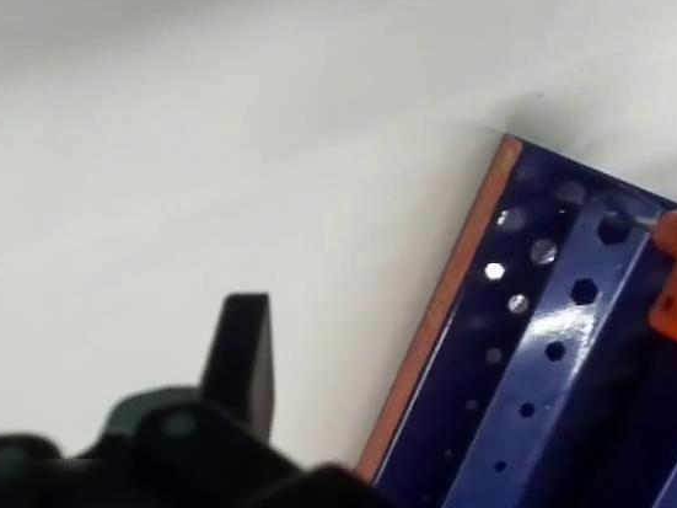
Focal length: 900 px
> So how far away from us is the point at (429, 434) in this picture?
Approx. 397 millimetres.
> What is the depth value of the point at (365, 442)?
Approx. 432 millimetres.
> how far away is the point at (445, 311) from the camera in this shot
Approx. 388 millimetres.
> Camera distance of the point at (157, 287)?
Approx. 410 millimetres.
> If I'm looking through this camera, how far away is the point at (375, 182)?
Approx. 404 millimetres.
> Along the viewing direction, how far away is the point at (52, 263)?
Approx. 405 millimetres.
